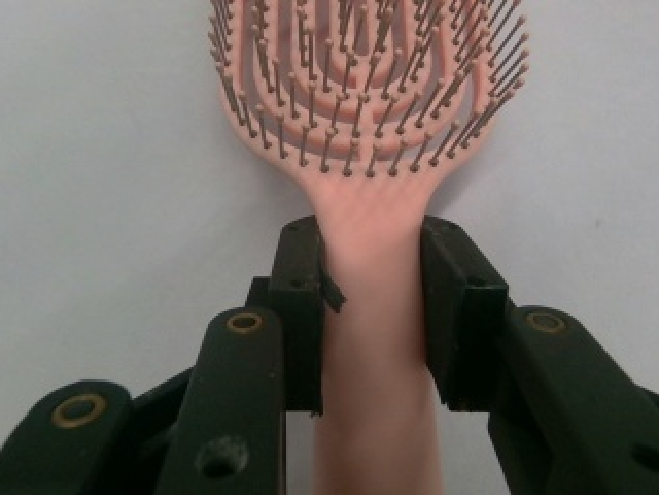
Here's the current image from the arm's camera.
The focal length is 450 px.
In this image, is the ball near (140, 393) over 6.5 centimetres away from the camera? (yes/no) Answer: Not in this picture
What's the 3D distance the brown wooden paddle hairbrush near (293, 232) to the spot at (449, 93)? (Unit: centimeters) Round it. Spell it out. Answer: No brown wooden paddle hairbrush in this image
the depth at the spot at (118, 180)? (Unit: centimeters) Round it. Spell it out. Answer: Thirteen centimetres
